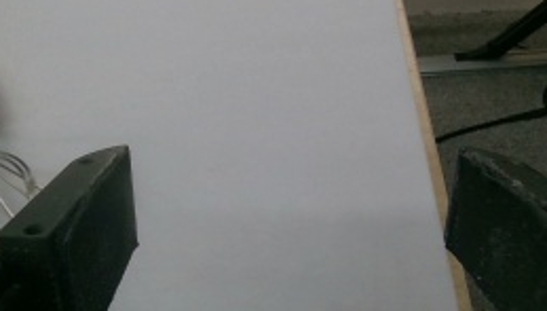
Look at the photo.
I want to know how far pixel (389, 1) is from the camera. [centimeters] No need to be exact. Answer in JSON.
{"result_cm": 27}
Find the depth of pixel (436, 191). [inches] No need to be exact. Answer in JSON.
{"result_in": 6}
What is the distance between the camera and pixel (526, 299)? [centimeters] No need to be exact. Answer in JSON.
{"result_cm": 8}
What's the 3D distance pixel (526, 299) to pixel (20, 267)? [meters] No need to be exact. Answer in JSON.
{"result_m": 0.08}
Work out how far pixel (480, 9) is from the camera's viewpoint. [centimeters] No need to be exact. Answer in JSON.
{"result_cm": 125}
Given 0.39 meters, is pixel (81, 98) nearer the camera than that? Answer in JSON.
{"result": true}
